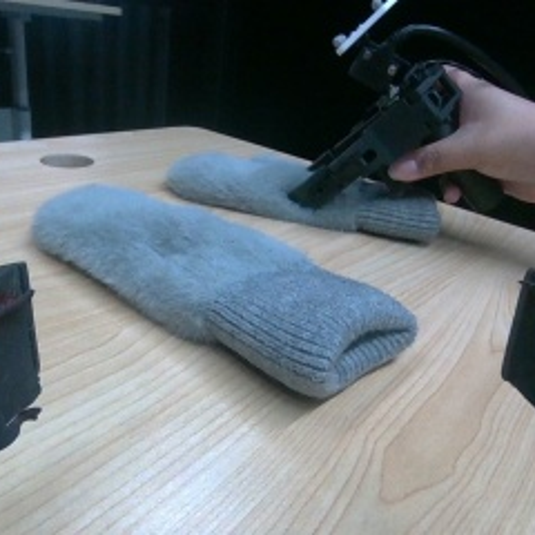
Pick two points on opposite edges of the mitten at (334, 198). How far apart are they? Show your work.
Actual size ~ 21.3 cm
Edges: (173, 165), (439, 221)
Size in the image = sqrt((439 - 173)**2 + (221 - 165)**2) = 272 px
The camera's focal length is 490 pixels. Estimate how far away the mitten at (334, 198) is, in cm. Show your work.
Depth = focal length * actual size / size in the image = 490 * 21.3 / 272 = 38.4 cm
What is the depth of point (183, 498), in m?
0.150
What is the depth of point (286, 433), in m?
0.180
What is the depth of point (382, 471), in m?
0.168
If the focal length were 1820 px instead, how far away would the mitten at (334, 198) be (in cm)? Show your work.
Depth = focal length * actual size / size in the image = 1820 * 21.3 / 272 = 142.5 cm
